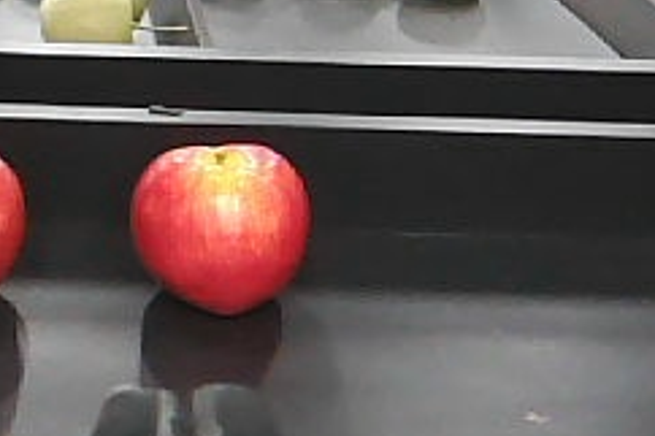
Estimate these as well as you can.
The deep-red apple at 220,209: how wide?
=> 10 centimetres.
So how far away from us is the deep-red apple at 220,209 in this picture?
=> 70 centimetres.
